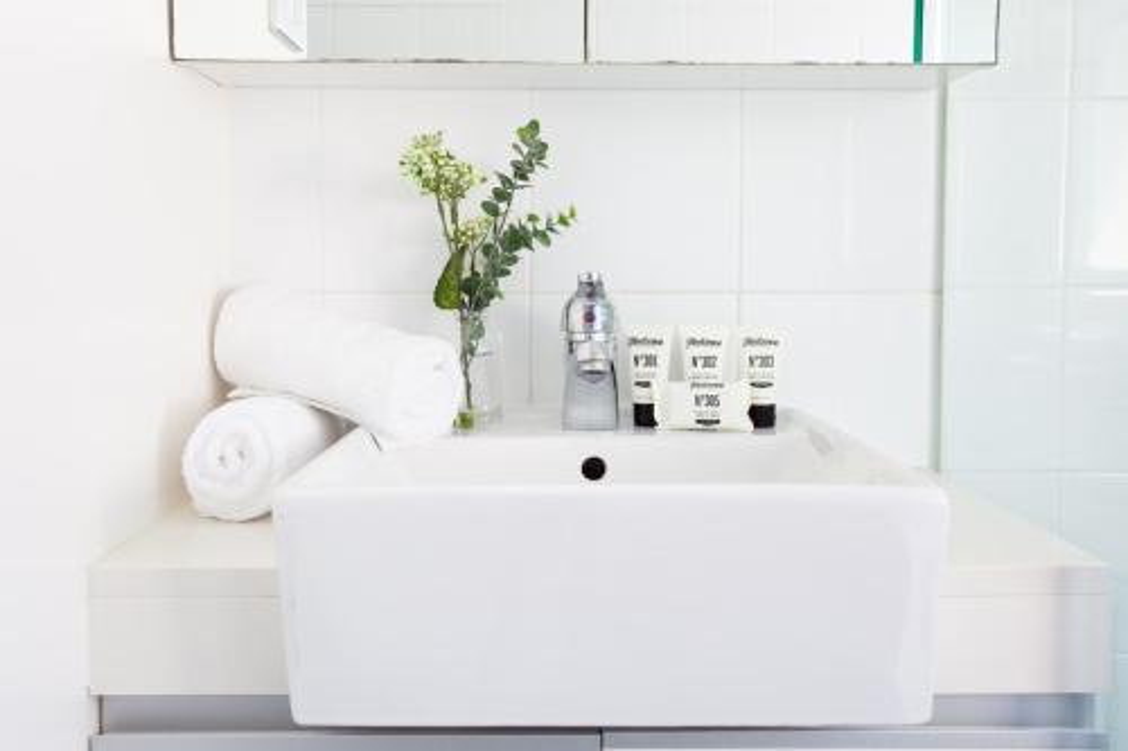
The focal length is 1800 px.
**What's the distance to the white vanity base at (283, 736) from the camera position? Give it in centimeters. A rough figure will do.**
Estimated at 177 centimeters.

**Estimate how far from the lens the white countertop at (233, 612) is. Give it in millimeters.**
Roughly 1772 millimeters.

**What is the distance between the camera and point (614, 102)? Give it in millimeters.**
Close to 2238 millimeters.

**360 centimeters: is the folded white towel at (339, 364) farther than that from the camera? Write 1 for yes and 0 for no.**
0

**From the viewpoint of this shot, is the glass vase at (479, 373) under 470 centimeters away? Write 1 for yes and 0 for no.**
1

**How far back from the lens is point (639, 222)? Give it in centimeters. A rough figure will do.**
I'd estimate 225 centimeters.

